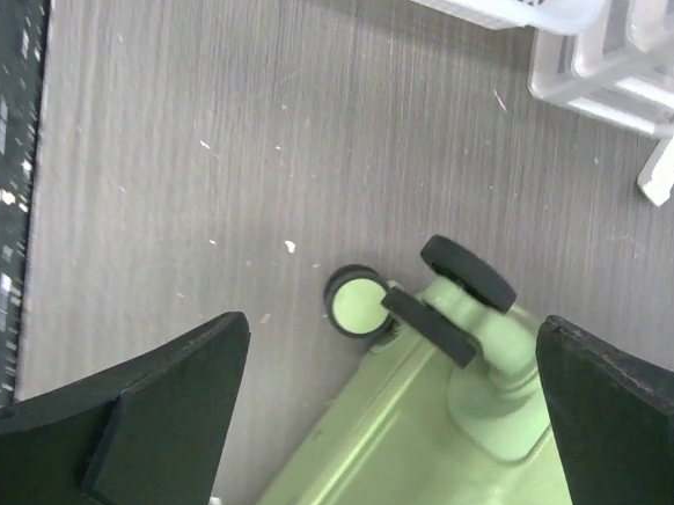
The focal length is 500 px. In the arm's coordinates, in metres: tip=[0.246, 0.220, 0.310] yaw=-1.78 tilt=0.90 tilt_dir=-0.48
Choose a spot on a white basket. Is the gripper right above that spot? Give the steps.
White basket: pixel (556, 6)
Going straight down, the gripper lands at: (283, 279)
Offset right in the picture ≈ 0.196 m
Offset up in the picture ≈ 0.213 m
Picture right, in the arm's axes = (cos(yaw), sin(yaw)) = (cos(-1.78), sin(-1.78)) = (-0.208, -0.978)
Picture up, in the arm's axes = (-sin(yaw), cos(yaw)) = (0.978, -0.208)
Move = offset right · picture right + offset up · picture up = 0.196 · (-0.208, -0.978) + 0.213 · (0.978, -0.208) = (0.168, -0.236) m
Goal = tip + move = (0.246, 0.220) + (0.168, -0.236) = (0.414, -0.016) m
Distance to move = √(0.168² + (-0.236)²) = 0.290 m
Lined up (within 0.02 m)? 0.290 ≥ 0.02, so no
